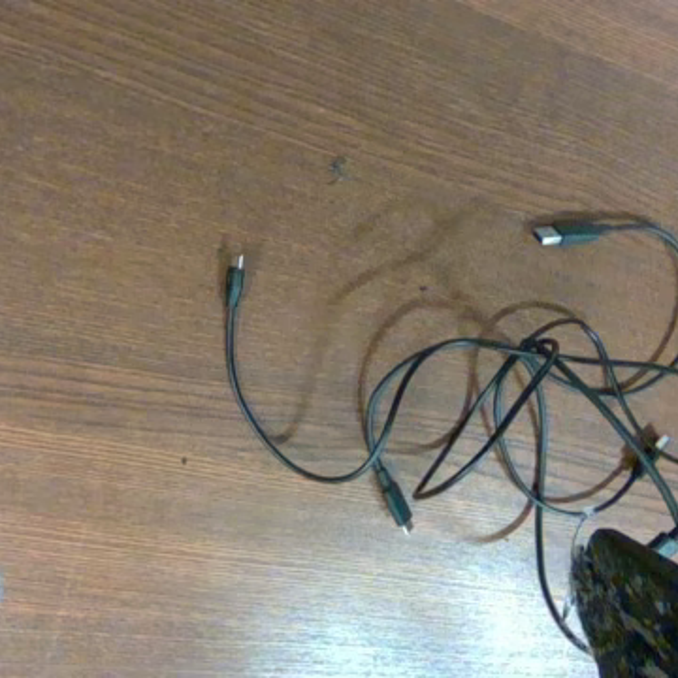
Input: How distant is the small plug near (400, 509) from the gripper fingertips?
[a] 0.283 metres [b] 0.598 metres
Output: a
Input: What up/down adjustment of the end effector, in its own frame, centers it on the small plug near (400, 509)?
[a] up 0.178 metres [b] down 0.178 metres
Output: b
